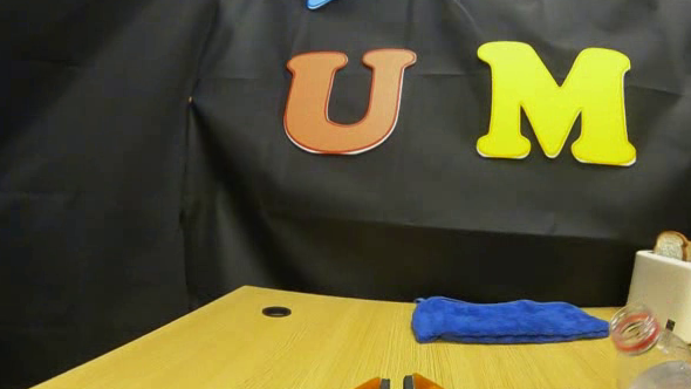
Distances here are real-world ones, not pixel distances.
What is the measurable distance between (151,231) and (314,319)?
49.4 cm

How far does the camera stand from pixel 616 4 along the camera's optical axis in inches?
24.61

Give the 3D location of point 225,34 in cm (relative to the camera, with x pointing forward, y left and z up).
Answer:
(95.2, 35.7, 52.3)

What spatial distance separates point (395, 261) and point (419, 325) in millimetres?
204

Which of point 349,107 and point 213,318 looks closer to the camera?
point 213,318

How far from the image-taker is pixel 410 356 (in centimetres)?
46.3

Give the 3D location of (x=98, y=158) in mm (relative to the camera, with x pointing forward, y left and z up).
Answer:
(718, 566, 105)

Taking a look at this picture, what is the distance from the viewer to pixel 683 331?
1.192ft

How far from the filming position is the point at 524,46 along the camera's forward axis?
0.696m

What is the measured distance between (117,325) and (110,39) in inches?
30.20

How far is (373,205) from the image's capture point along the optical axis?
0.761 metres

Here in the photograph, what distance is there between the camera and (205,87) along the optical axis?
3.084 ft

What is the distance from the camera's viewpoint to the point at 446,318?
1.871 ft

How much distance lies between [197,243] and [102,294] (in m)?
0.293

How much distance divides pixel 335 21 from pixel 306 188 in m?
0.492

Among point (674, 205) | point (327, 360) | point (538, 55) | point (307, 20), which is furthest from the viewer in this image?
point (307, 20)

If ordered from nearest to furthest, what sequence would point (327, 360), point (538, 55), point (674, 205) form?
point (327, 360)
point (674, 205)
point (538, 55)

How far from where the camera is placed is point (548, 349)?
45.5 centimetres

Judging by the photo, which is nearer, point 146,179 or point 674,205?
point 674,205

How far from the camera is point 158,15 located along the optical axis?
0.811 meters

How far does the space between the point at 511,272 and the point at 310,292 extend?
43.4 centimetres

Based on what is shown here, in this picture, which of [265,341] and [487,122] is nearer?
[265,341]

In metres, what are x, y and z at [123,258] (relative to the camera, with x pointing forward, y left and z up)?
(0.758, 0.528, -0.153)
